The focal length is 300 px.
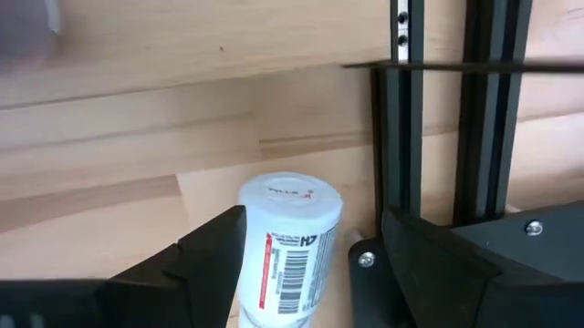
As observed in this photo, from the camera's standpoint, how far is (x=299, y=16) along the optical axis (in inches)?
4.34

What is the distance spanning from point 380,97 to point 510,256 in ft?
0.437

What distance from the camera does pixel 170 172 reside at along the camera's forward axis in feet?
0.553

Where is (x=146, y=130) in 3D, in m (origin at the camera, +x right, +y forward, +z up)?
(-0.077, 0.160, 0.019)

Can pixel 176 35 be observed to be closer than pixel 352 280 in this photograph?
Yes

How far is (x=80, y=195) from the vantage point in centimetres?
16.7

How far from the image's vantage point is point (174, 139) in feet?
0.535

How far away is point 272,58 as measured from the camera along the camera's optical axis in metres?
0.114

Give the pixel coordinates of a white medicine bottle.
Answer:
(287, 246)

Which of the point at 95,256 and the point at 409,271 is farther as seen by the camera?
the point at 95,256

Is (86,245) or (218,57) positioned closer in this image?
(218,57)

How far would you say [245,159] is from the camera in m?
0.171

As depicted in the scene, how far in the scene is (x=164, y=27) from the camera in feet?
0.350

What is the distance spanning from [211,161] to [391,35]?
0.111 meters

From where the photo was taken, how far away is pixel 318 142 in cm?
17.3

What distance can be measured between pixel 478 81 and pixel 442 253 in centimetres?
12.8

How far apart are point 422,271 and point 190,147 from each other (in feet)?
0.431

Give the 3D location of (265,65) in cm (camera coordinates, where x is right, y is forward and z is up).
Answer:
(-0.9, 11.5, 3.9)
